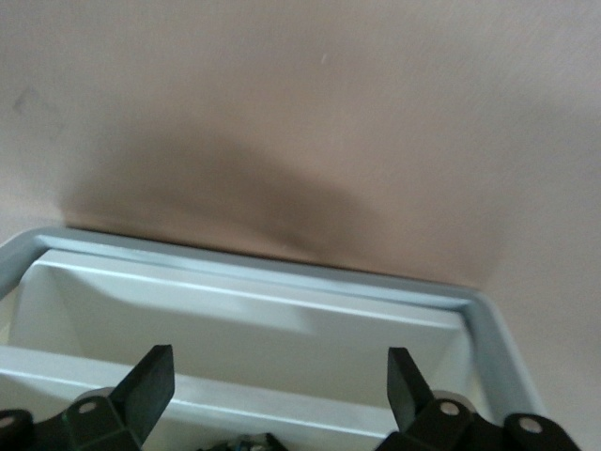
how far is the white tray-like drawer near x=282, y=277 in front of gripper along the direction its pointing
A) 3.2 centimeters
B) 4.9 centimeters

B) 4.9 centimeters

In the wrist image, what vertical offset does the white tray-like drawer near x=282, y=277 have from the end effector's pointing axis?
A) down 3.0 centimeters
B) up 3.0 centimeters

B) up 3.0 centimeters

